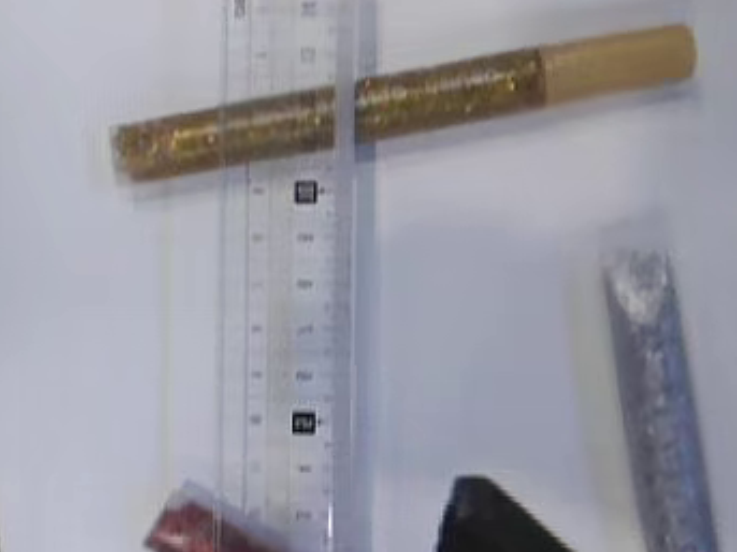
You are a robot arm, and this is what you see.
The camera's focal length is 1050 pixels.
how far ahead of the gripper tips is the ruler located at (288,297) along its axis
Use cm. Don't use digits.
twelve centimetres

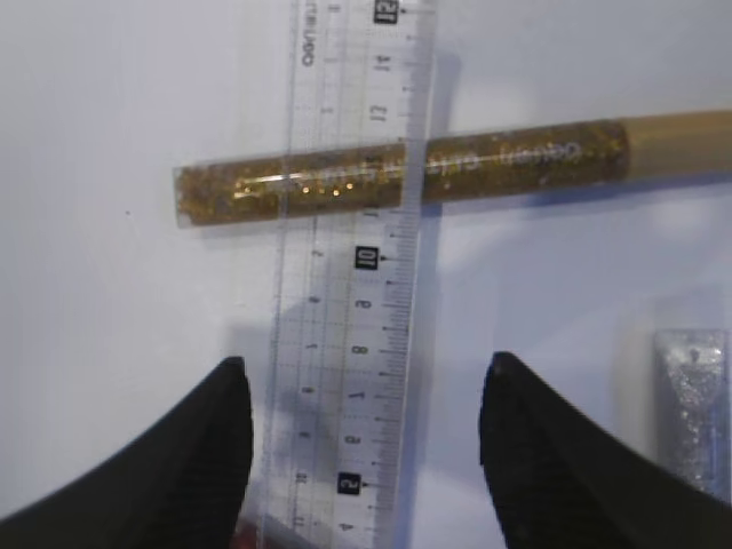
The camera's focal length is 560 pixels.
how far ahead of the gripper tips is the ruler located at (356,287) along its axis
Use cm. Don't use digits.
one centimetre

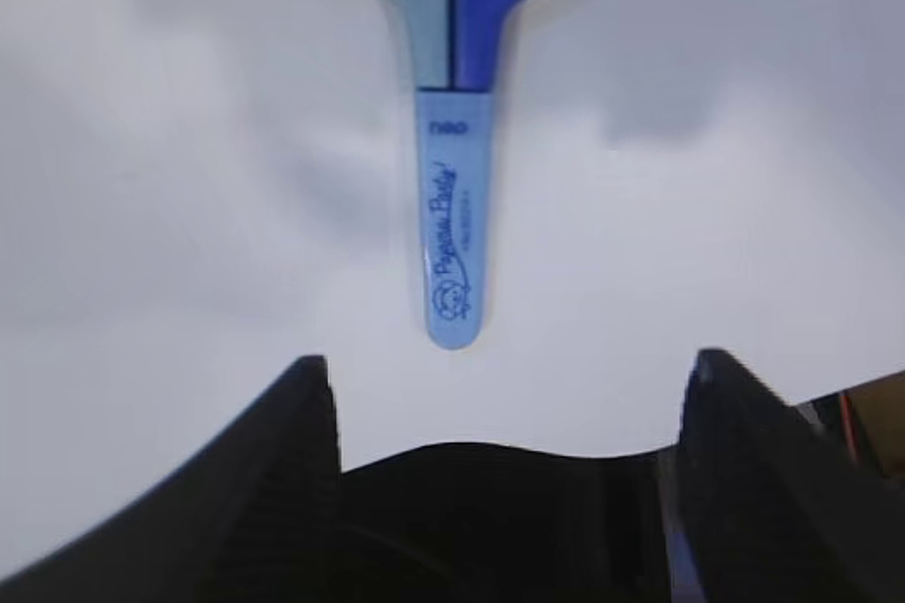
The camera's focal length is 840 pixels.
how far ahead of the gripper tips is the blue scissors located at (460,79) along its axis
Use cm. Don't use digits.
eight centimetres

